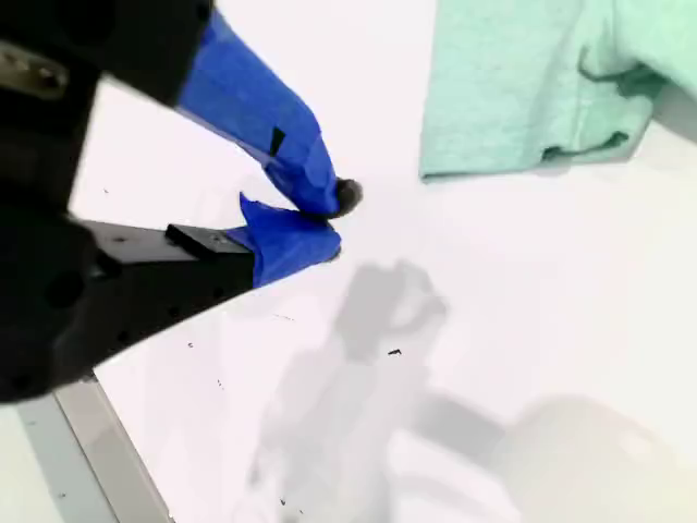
1. camera to point (468,469) distance pls
(A) 142 mm (B) 67 mm
(A)
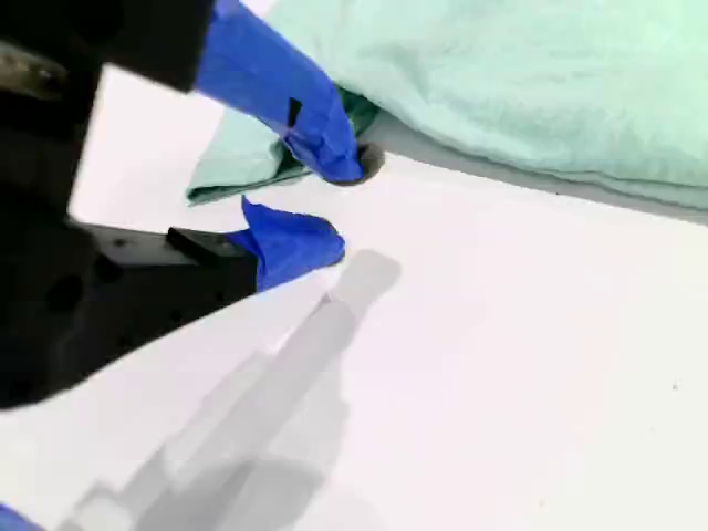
2. camera to point (621,246) distance pls
(A) 67 mm (B) 130 mm
(B)
